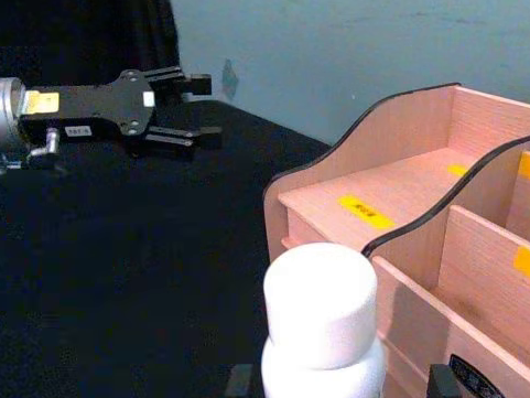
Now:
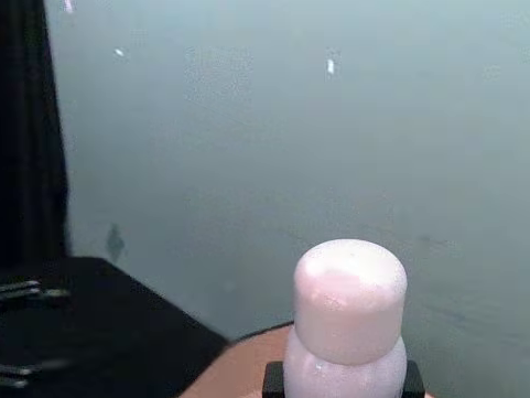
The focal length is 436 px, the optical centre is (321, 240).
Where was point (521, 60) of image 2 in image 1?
out of view
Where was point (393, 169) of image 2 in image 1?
out of view
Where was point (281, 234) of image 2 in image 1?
[413, 16]
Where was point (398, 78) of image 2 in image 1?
out of view
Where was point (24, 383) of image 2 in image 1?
[190, 144]
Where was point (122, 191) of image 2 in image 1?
[232, 19]
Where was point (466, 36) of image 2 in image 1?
out of view
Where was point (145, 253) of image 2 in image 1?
[262, 82]
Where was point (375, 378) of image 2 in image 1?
moved
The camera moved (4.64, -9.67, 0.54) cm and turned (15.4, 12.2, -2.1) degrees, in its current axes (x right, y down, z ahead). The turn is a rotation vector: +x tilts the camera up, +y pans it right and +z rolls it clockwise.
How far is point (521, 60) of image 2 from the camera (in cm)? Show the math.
Same point in image 1: out of view, so can't triangulate
Depth ≈ 30.8 cm
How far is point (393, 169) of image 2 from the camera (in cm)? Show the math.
Same point in image 1: out of view, so can't triangulate
Depth ≈ 39.4 cm
